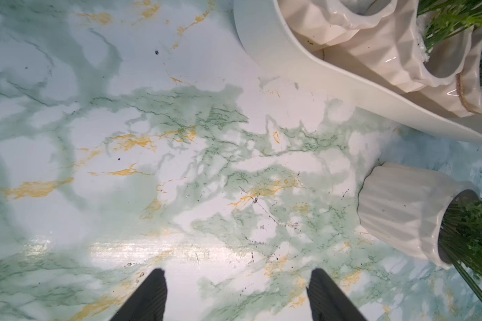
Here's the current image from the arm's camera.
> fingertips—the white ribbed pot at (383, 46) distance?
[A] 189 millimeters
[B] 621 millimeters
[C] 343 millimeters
[A] 189 millimeters
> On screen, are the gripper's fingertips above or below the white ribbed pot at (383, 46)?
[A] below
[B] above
[A] below
